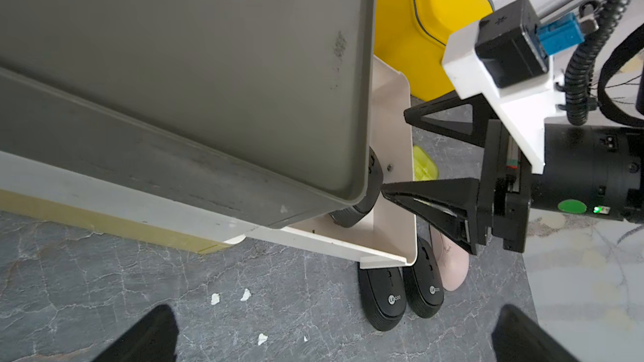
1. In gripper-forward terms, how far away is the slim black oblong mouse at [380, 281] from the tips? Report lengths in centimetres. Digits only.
21.6
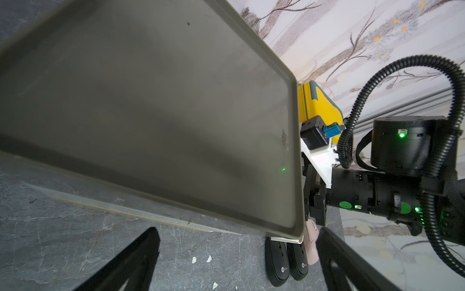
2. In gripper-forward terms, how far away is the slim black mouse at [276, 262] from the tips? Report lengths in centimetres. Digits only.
14.8
